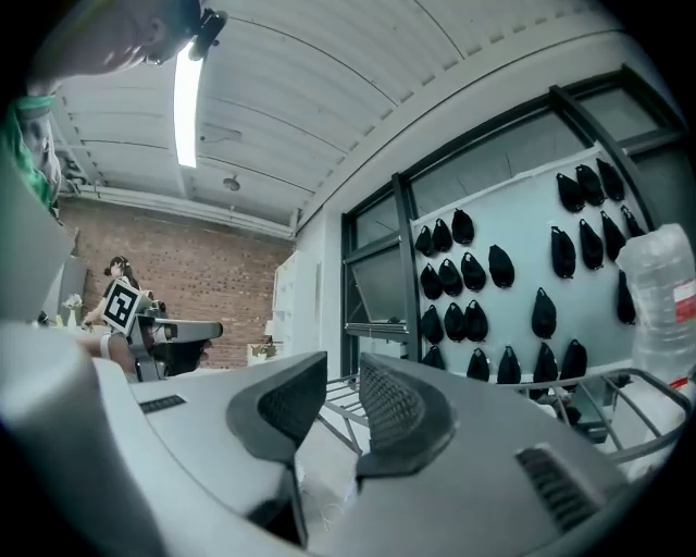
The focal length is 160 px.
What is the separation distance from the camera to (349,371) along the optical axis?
1769mm

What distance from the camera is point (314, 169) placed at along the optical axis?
71.81 inches

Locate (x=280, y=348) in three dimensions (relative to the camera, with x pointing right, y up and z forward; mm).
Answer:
(-846, -995, 1960)

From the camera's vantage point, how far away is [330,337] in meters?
1.757

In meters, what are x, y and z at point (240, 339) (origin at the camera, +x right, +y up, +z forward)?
(-1.546, -1.004, 2.116)

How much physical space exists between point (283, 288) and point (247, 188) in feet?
5.109

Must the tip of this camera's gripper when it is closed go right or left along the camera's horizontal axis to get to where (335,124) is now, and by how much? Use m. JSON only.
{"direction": "left", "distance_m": 0.082}

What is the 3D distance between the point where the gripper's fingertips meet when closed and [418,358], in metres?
1.237

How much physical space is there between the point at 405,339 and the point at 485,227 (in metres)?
1.011

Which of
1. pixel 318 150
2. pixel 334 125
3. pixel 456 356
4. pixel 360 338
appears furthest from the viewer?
pixel 360 338

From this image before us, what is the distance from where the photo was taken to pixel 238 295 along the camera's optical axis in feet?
7.345

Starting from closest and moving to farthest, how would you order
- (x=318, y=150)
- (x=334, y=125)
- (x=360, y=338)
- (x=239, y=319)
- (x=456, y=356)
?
(x=456, y=356) → (x=334, y=125) → (x=318, y=150) → (x=360, y=338) → (x=239, y=319)

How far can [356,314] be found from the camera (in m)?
1.946

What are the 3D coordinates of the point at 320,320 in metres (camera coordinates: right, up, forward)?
(-0.268, -0.521, 1.745)

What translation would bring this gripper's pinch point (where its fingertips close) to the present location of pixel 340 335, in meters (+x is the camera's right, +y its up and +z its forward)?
(-0.038, -0.679, 1.732)

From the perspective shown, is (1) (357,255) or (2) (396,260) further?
(1) (357,255)

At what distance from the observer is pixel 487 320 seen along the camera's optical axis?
821mm

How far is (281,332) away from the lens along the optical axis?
2.178 meters

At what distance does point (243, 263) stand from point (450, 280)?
2701mm

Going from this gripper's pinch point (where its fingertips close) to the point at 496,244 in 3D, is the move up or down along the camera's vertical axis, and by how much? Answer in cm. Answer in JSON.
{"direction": "up", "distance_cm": 23.6}

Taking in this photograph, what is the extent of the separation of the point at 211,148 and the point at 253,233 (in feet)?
4.820

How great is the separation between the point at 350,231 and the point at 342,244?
0.258 m

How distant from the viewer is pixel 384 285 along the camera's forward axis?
1736 millimetres

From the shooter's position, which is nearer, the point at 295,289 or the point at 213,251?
the point at 295,289

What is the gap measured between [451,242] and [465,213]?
0.750 ft

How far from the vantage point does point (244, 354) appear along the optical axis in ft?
6.867
